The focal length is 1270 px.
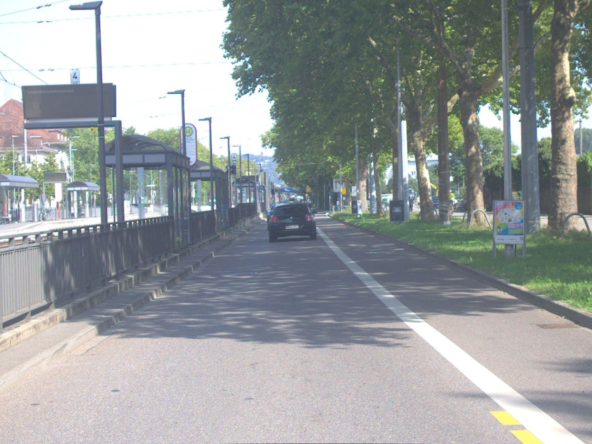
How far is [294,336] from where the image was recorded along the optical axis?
14.4 meters

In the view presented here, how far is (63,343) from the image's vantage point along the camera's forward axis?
1335 cm

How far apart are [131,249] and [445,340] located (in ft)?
30.0

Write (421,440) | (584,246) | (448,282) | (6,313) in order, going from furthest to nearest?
1. (584,246)
2. (448,282)
3. (6,313)
4. (421,440)

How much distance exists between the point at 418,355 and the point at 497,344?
4.28ft

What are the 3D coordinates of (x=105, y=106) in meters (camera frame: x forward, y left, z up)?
(23.13, 3.46, 2.08)

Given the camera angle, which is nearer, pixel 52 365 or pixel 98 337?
pixel 52 365

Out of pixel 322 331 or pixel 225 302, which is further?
pixel 225 302

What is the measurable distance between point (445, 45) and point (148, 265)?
24.3m

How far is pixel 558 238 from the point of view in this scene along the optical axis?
31.0 metres

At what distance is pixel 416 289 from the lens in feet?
68.7

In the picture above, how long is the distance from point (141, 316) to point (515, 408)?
9335mm

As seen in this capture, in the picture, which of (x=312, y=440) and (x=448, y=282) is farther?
(x=448, y=282)

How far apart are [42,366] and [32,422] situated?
237cm

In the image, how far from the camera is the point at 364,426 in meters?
8.68

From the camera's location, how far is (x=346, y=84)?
6411 centimetres

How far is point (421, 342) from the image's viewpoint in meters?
13.4

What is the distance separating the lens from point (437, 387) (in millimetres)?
10451

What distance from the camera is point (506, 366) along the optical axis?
1147 centimetres

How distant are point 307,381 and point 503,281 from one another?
10674mm

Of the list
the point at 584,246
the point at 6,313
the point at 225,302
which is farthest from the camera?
the point at 584,246

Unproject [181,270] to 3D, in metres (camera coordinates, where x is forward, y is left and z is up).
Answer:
(27.57, 2.49, -1.04)

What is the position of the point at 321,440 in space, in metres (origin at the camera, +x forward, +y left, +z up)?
(8.20, -0.16, -1.40)
